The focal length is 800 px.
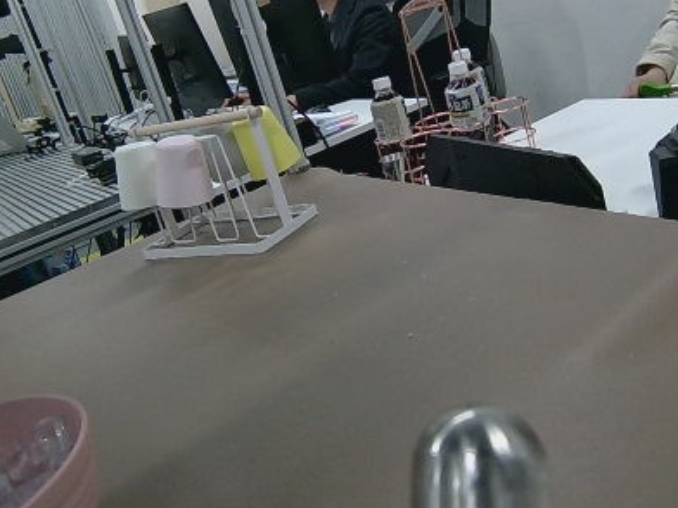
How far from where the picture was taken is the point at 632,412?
1.662 ft

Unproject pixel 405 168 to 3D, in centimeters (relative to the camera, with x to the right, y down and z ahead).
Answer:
(10.7, -13.8, 127.5)

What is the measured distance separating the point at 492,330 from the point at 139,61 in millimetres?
1435

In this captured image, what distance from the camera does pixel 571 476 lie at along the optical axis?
0.472 meters

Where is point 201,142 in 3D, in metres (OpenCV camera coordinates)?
(-0.181, -0.148, 1.068)

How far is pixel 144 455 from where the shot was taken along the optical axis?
65.7 cm

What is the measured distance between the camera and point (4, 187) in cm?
238.7

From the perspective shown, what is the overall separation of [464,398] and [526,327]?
0.102 m

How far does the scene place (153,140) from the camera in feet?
3.746

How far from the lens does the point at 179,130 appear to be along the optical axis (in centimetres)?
111.2

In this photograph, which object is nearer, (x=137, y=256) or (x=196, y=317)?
(x=196, y=317)

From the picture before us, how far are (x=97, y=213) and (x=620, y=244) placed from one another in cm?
133.2

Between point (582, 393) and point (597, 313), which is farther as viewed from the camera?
point (597, 313)

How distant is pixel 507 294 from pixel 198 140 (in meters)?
0.512

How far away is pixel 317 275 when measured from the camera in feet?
2.976

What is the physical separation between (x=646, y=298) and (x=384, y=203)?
0.501 metres

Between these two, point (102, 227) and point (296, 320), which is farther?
point (102, 227)

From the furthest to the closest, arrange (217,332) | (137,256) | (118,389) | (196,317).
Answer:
(137,256) → (196,317) → (217,332) → (118,389)

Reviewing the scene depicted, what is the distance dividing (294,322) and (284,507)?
0.939 feet

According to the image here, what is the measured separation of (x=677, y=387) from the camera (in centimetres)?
51.3

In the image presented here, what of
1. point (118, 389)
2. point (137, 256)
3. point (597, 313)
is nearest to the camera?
point (597, 313)

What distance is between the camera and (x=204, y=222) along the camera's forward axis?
1.230 meters

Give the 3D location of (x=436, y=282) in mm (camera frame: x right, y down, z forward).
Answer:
(96, 28, 786)
